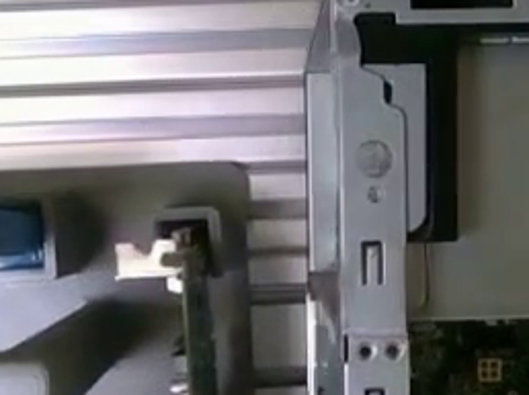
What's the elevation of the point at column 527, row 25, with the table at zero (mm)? 161
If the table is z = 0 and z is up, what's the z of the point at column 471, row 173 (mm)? 154
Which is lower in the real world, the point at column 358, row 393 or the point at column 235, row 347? point at column 235, row 347
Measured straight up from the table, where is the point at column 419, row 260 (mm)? 155
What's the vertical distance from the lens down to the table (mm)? 377
